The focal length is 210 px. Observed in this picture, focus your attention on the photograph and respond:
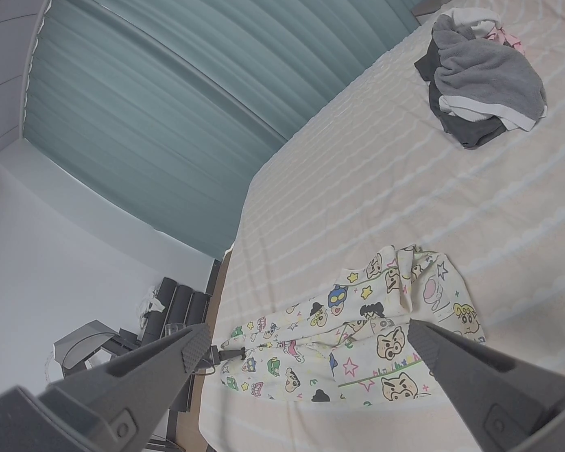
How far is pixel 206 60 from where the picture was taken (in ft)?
3.732

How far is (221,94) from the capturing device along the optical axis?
1.307m

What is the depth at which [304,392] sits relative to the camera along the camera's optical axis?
0.317 metres

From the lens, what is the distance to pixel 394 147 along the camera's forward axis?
47.1 centimetres

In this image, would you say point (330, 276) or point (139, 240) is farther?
point (139, 240)

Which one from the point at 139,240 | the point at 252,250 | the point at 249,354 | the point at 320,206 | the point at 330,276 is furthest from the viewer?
the point at 139,240

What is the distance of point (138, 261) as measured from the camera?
1.920m

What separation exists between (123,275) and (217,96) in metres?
1.850

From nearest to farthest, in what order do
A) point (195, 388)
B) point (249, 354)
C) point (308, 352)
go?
point (308, 352)
point (249, 354)
point (195, 388)

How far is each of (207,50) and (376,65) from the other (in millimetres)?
1054

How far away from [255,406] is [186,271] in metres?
2.094

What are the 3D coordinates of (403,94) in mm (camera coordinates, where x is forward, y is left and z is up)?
(538, -382, 425)

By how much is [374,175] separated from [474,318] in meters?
0.389

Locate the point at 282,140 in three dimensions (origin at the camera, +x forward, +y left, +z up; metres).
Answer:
(1.533, 0.007, 0.650)

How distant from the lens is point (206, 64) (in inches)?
45.57

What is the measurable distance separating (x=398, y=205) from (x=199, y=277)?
2346 millimetres

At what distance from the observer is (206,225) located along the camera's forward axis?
2205 millimetres

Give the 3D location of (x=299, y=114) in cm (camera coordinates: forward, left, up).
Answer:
(139.4, -10.8, 80.0)

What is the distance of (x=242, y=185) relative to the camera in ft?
6.116

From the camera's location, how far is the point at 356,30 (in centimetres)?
97.0

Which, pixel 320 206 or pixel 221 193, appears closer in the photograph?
pixel 320 206

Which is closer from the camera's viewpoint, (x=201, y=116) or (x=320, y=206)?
(x=320, y=206)

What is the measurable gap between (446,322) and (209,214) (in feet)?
6.995
